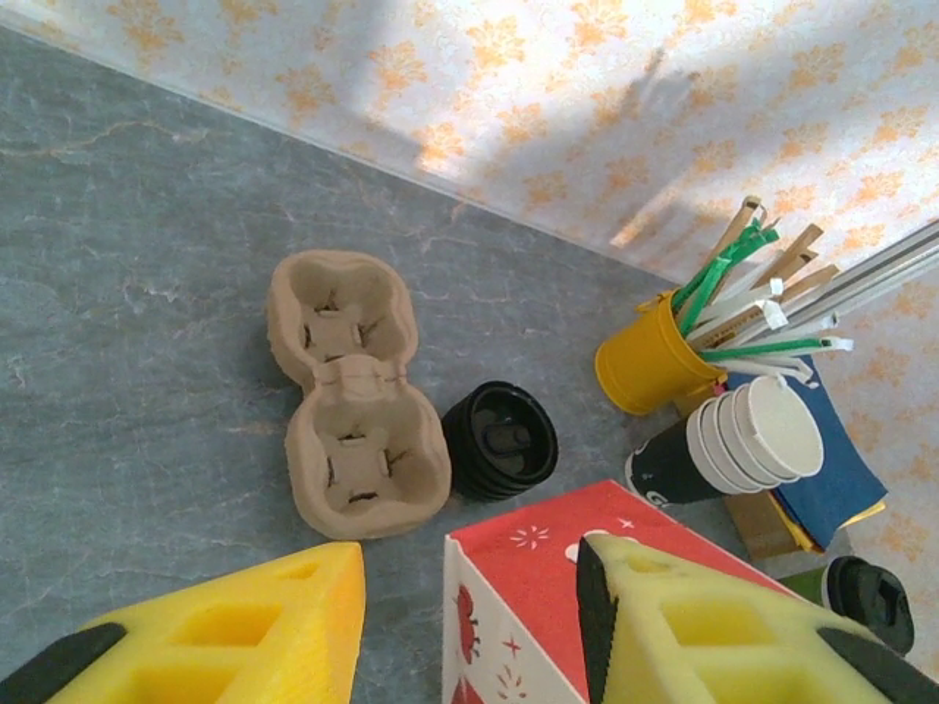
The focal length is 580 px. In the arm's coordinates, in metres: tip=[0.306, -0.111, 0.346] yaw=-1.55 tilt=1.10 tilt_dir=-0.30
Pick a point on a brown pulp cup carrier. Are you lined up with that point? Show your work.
Brown pulp cup carrier: pixel (367, 446)
Where the gripper would land if it went straight down: (186, 668)
Gap right in the picture ≈ 0.089 m
Gap up in the picture ≈ 0.147 m
Picture right, in the arm's axes = (cos(yaw), sin(yaw)) = (cos(-1.55), sin(-1.55)) = (0.021, -1.000)
Picture up, in the arm's axes = (-sin(yaw), cos(yaw)) = (1.000, 0.021)
Move = gap right × picture right + gap up × picture up = 0.089 × (0.021, -1.000) + 0.147 × (1.000, 0.021) = (0.149, -0.086) m
Goal = tip + move = (0.306, -0.111) + (0.149, -0.086) = (0.455, -0.197) m
Distance to move = √(0.149² + (-0.086)²) = 0.172 m
Lined up (within 0.02 m)? 0.172 ≥ 0.02, so no
